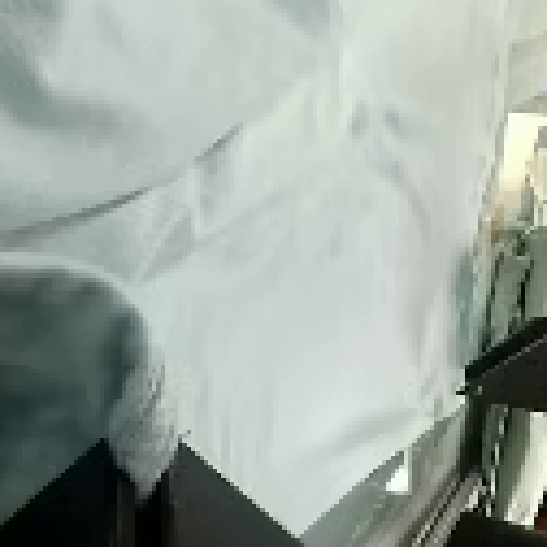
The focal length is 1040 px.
Camera-to-point (436, 136) range? In millimeters, please. -> About 567 mm
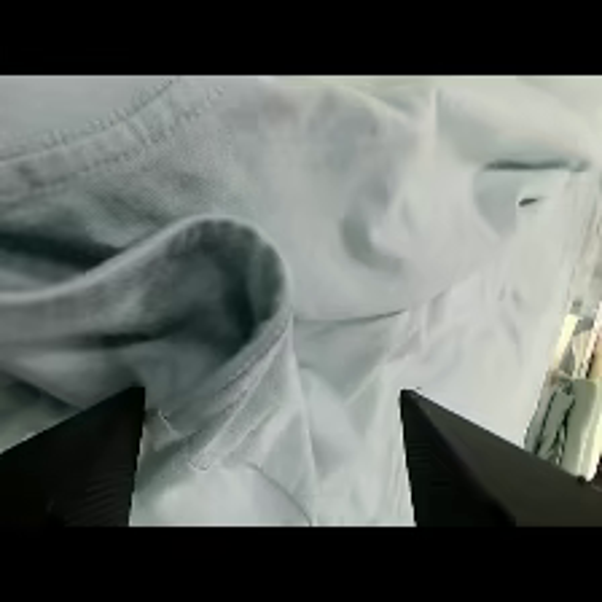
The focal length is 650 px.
Camera-to-point (568, 264) range? In millimeters, please. -> About 599 mm
